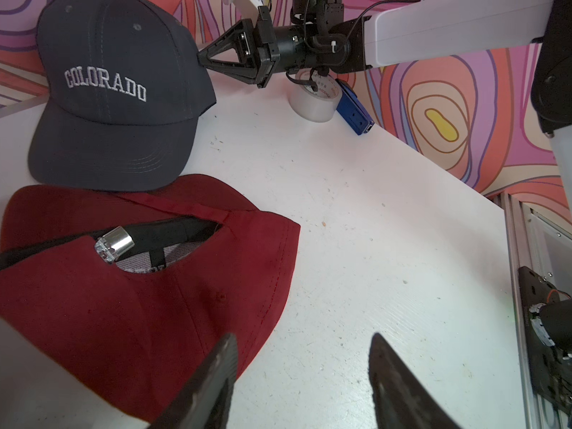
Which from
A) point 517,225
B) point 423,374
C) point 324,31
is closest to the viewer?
point 423,374

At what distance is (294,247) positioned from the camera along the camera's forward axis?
0.25 meters

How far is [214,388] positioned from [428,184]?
509 millimetres

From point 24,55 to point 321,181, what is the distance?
0.42m

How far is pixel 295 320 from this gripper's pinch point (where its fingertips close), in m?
0.18

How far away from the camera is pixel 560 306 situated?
0.32 metres

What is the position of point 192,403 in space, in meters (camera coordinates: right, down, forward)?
(-0.024, 0.046, 0.064)

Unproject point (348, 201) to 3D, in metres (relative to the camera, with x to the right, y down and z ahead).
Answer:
(0.102, -0.020, 0.379)

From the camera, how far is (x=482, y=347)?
0.31 metres

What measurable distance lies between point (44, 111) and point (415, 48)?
0.45 meters

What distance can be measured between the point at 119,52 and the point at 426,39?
13.93 inches

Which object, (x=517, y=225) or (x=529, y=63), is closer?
(x=529, y=63)

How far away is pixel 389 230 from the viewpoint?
0.37 metres

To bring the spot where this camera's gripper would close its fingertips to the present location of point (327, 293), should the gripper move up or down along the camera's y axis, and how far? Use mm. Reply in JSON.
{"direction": "down", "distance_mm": 40}

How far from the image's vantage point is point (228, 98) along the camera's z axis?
0.43 metres

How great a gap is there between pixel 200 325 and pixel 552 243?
2.292 ft

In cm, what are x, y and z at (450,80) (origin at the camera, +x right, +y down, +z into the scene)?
(34.1, -26.0, 47.3)

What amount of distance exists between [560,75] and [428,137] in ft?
1.19

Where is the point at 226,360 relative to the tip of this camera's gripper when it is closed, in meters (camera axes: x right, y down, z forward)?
(-0.026, -0.002, -0.010)

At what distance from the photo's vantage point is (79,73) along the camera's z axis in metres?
0.28

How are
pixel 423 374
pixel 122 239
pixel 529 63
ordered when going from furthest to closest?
pixel 529 63
pixel 423 374
pixel 122 239

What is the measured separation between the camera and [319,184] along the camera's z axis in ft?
1.25

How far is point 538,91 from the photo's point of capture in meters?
0.23

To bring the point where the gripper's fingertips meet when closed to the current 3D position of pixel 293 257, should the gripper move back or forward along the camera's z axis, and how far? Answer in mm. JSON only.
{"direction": "forward", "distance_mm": 151}

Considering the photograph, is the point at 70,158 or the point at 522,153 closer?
the point at 70,158

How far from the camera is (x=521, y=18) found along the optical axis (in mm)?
222

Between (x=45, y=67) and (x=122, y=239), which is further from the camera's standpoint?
(x=45, y=67)
